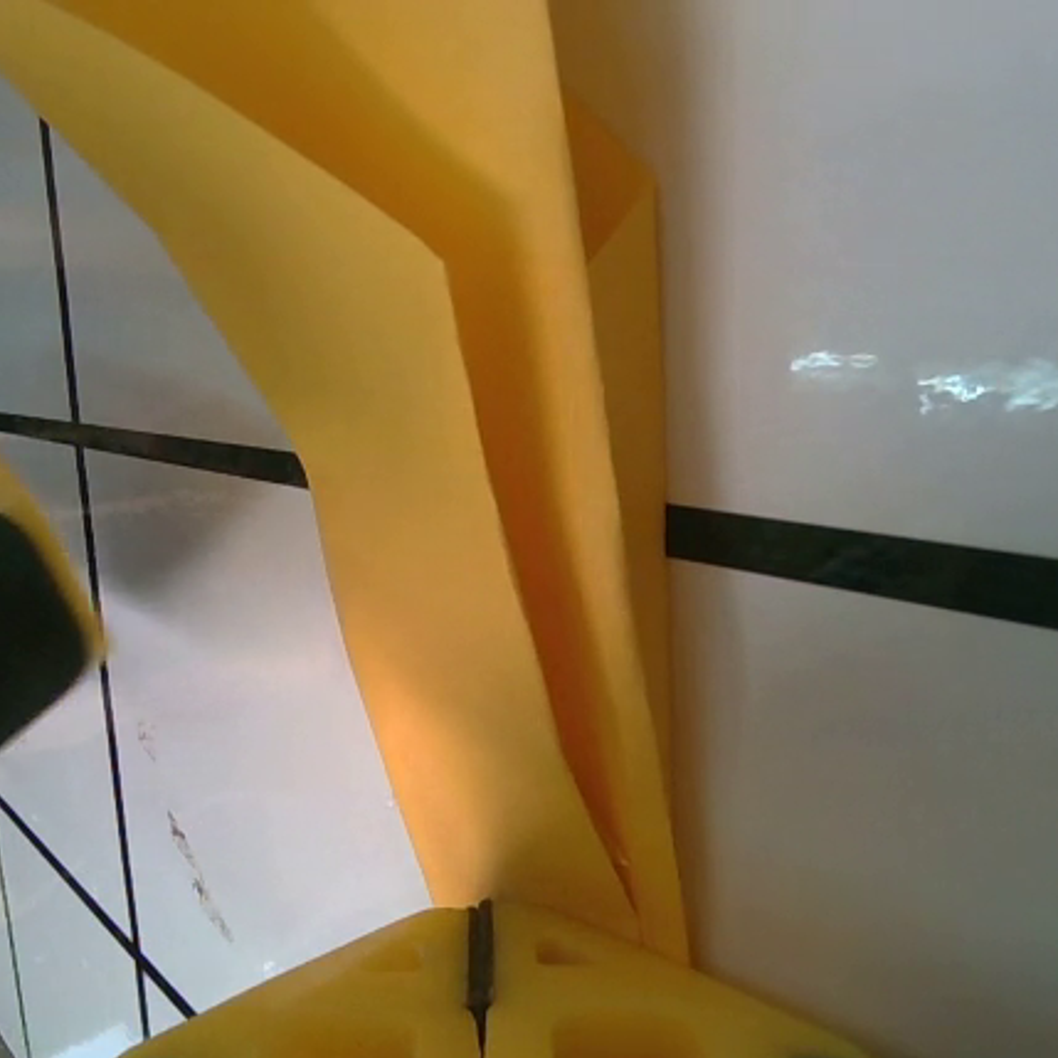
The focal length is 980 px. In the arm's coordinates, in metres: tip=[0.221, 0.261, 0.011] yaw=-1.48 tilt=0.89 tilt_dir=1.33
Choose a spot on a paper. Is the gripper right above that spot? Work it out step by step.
Paper: at (464, 494)
Going straight down, the gripper lands at: (524, 942)
Error right in the picture ≈ 0.004 m
Error up in the picture ≈ 0.046 m
Picture right, in the arm's axes = (cos(yaw), sin(yaw)) = (cos(-1.48), sin(-1.48)) = (0.091, -0.996)
Picture up, in the arm's axes = (-sin(yaw), cos(yaw)) = (0.996, 0.091)
Move = error right × picture right + error up × picture up = 0.004 × (0.091, -0.996) + 0.046 × (0.996, 0.091) = (0.046, 0.000) m
New position = tip + move = (0.221, 0.261) + (0.046, 0.000) = (0.267, 0.261) m
Length of the move = √(0.046² + 0.000²) = 0.046 m
Lined up (within 0.02 m)? 0.046 ≥ 0.02, so no
